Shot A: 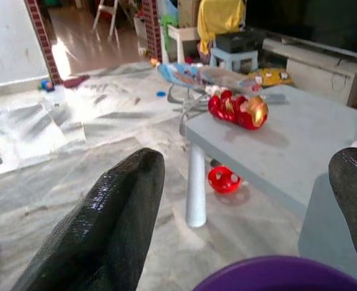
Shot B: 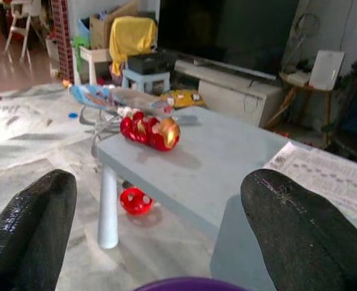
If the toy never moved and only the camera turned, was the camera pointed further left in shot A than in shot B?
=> yes
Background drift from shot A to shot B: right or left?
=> left
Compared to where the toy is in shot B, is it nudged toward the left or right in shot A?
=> right
